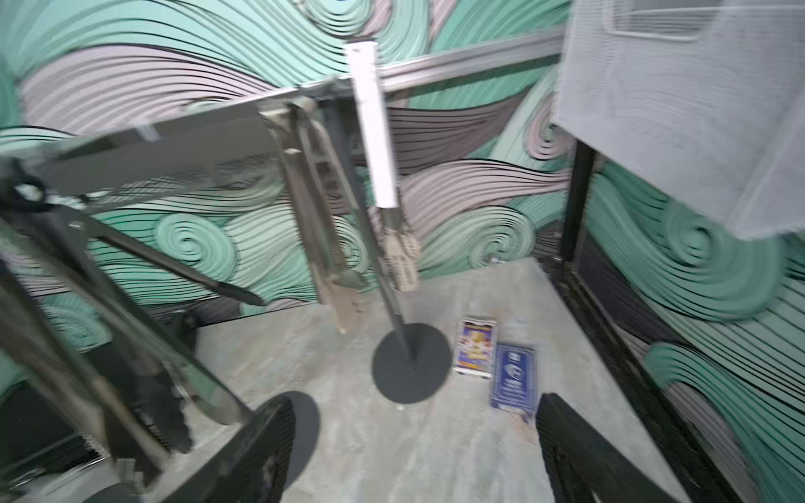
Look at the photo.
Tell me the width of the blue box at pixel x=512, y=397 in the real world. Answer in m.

Somewhere near 0.061m.

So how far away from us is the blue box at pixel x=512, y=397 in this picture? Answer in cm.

About 40.8cm.

